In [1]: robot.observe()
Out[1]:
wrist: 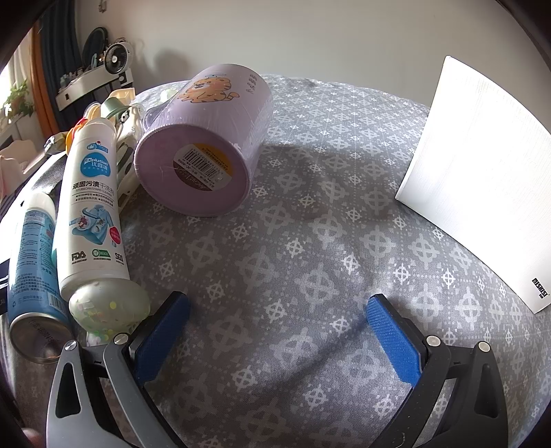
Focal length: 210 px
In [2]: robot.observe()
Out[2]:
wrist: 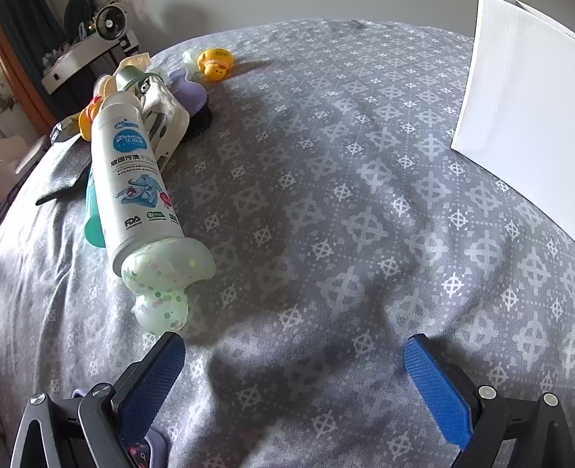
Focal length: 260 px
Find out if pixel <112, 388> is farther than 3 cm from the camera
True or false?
True.

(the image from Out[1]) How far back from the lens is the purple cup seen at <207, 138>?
8.7 cm.

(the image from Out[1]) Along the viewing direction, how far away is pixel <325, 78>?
69.2 cm.

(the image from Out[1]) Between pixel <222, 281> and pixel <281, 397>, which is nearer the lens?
Pixel <281, 397>.

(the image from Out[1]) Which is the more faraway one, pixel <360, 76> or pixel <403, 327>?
Pixel <360, 76>.

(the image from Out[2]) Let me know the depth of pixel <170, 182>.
17.9 cm.

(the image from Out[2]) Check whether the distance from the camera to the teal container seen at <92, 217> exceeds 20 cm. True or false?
False.

